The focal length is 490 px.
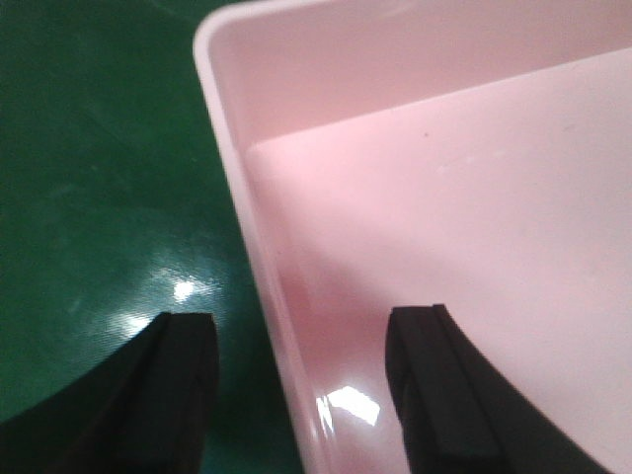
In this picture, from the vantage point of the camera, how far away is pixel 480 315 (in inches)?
8.97

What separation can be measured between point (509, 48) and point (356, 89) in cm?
7.4

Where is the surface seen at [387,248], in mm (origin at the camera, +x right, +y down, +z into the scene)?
(40, 15, 235)

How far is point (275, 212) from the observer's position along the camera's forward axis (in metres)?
0.23

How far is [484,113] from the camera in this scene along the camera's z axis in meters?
0.26

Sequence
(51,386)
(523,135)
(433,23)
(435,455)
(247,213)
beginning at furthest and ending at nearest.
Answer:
1. (523,135)
2. (51,386)
3. (433,23)
4. (247,213)
5. (435,455)

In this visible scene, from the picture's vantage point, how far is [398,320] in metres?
0.11

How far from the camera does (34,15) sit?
259 mm

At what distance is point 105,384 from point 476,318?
0.609ft

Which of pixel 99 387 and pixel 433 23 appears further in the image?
pixel 433 23

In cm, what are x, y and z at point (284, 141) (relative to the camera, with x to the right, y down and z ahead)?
(-0.9, -3.7, 24.1)

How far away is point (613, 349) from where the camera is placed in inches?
8.99

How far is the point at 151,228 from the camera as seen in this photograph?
0.24m

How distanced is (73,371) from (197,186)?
0.10 m

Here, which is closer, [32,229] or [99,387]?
[99,387]

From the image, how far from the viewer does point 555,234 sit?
23.9 centimetres

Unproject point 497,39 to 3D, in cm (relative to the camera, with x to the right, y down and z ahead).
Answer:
(8.5, -7.8, 21.5)

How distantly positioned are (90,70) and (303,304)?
16.3cm

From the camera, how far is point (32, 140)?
0.803ft

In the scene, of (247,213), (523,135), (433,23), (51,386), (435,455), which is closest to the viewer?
(435,455)

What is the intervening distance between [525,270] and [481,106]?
0.09 metres

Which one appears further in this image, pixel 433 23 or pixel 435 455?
pixel 433 23

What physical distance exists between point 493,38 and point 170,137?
15.9 centimetres
